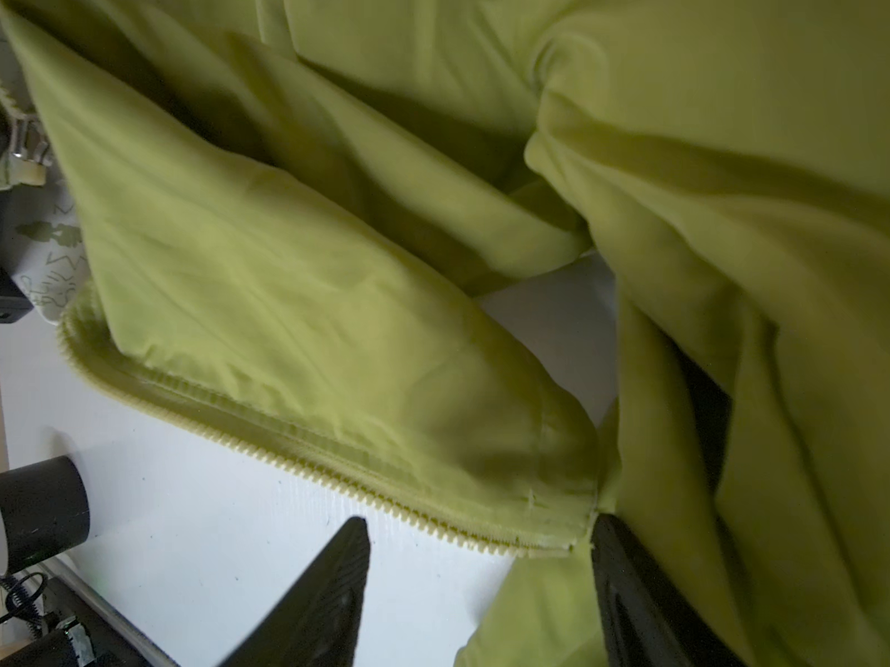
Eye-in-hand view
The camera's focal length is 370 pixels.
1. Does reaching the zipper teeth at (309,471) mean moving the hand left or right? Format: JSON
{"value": "left"}
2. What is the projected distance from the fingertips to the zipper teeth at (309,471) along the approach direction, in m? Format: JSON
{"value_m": 0.029}
